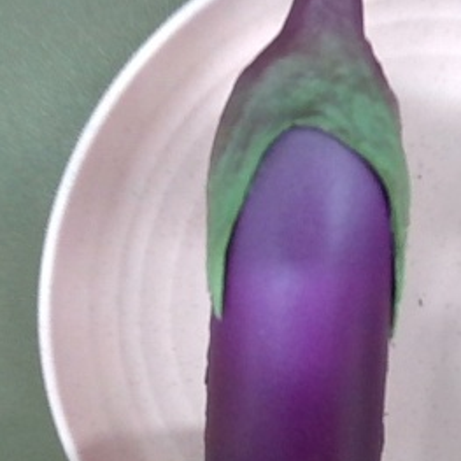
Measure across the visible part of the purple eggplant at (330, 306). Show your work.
True size ≈ 3.0 cm
Edges: (213, 300), (394, 310)
Apparent size = √((394 − 213)² + (310 − 300)²) = 181 px
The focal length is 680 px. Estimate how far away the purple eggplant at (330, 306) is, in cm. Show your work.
Depth = focal length × true size ÷ apparent size = 680 × 3.0 ÷ 181 = 11.3 cm
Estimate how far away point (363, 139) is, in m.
0.10
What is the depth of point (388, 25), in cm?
16.6
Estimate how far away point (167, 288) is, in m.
0.18
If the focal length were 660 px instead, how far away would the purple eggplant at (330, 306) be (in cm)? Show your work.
Depth = focal length × true size ÷ apparent size = 660 × 3.0 ÷ 181 = 10.9 cm
